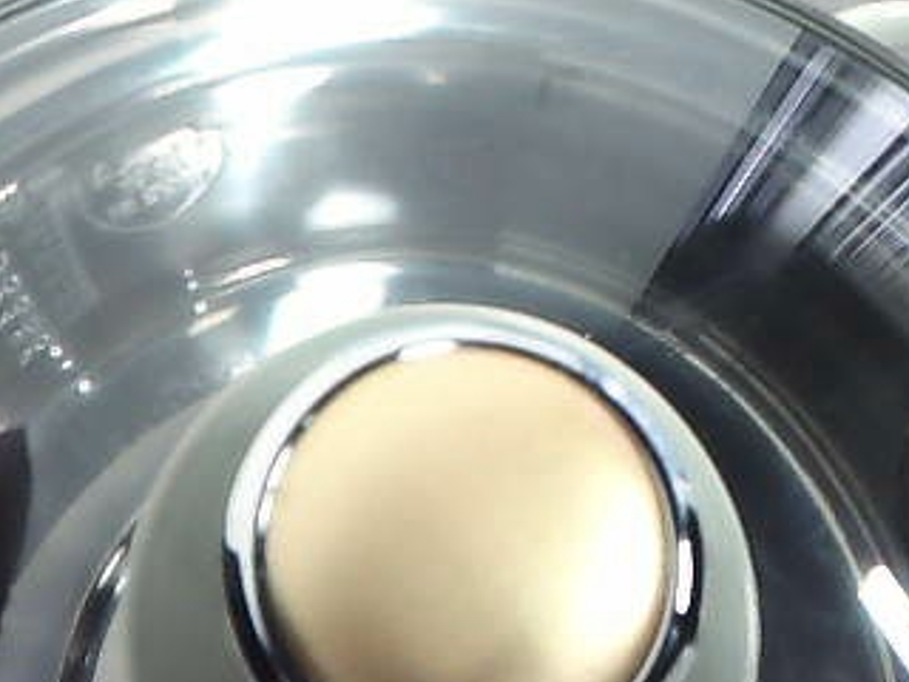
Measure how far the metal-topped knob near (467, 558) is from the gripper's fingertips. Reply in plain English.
Straight-line range from the fingertips to the metal-topped knob near (467, 558): 0.4 inches.
